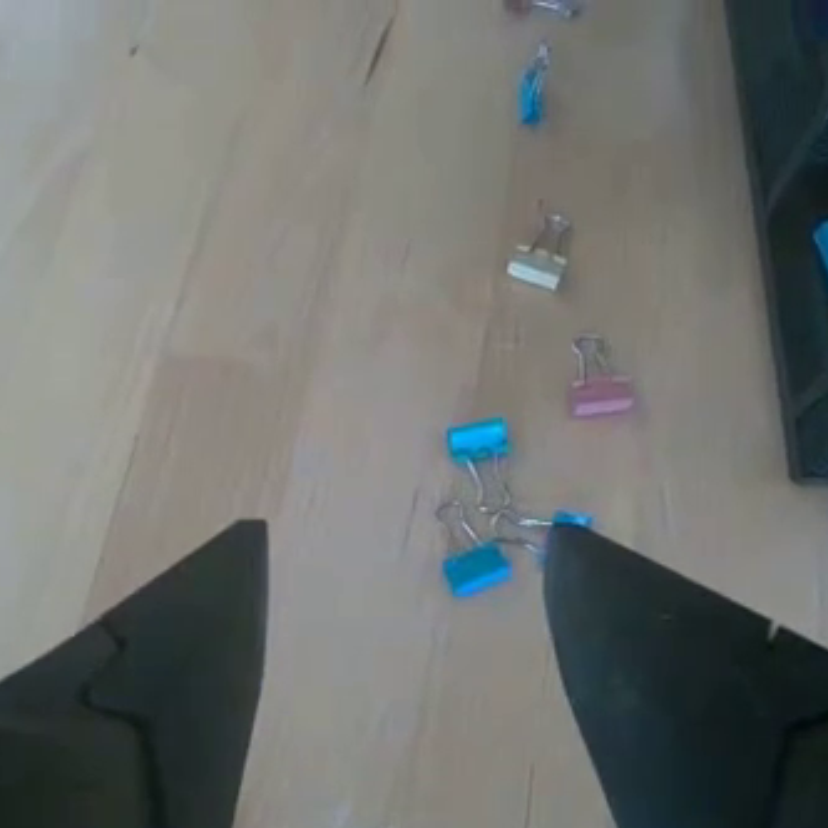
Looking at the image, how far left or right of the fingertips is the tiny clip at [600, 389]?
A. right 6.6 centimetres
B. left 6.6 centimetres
A
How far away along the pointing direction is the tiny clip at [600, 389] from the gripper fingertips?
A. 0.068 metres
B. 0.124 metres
B
